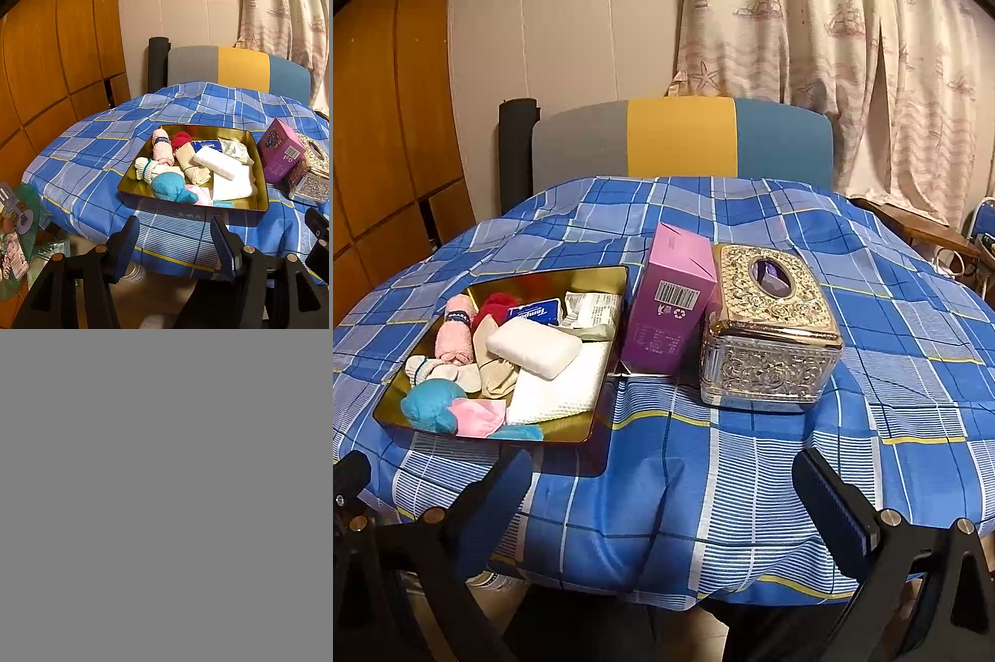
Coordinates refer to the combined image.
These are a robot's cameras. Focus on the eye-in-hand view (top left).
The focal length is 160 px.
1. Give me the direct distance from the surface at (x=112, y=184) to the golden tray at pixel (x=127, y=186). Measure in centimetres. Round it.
Somewhere around 7 centimetres.
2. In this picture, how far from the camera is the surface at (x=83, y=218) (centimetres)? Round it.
That's 31 centimetres.
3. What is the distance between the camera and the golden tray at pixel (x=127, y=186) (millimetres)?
Around 318 millimetres.
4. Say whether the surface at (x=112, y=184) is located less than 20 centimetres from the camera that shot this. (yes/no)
No
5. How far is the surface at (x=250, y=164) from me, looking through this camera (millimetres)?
The camera is 336 millimetres from the surface at (x=250, y=164).
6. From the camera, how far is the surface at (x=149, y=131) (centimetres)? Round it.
It's roughly 54 centimetres from the lens.
